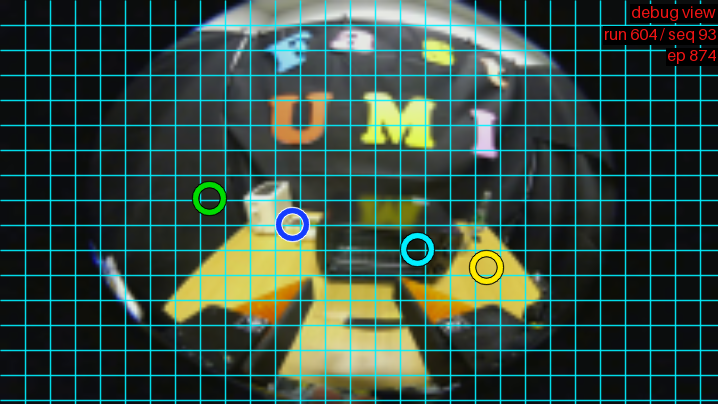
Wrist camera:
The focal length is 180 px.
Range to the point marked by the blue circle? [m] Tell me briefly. It's about 0.638 m away.
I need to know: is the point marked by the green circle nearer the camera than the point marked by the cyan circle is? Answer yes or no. No
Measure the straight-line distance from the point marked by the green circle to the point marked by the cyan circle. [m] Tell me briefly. Just about 0.876 m.
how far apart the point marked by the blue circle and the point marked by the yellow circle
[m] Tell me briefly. Best guess: 0.698 m.
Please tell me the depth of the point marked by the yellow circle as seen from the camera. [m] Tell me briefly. Somewhere near 0.429 m.
